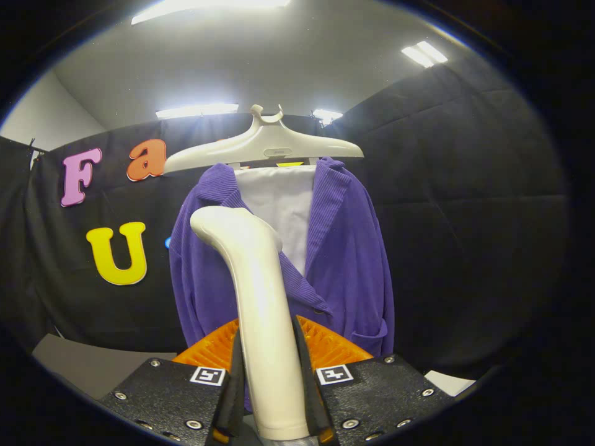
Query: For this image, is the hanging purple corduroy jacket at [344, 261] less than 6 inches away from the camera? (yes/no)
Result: No
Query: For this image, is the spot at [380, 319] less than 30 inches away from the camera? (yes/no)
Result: Yes
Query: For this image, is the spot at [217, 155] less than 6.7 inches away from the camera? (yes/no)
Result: No
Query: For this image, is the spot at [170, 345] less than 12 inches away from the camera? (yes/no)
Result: No
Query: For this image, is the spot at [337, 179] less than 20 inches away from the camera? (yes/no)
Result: Yes
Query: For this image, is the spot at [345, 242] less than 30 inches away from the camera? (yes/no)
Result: Yes
